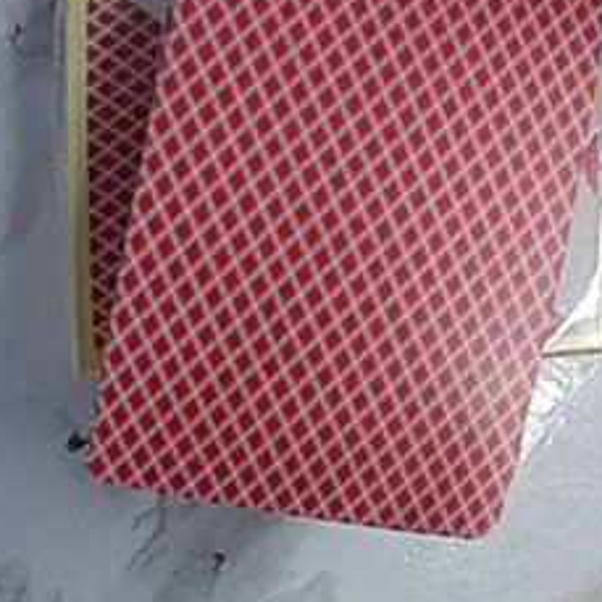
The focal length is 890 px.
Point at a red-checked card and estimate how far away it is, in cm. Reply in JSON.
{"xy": [374, 119], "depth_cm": 12.3}
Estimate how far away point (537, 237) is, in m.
0.13
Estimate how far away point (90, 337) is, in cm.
13.6
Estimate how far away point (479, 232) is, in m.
0.13
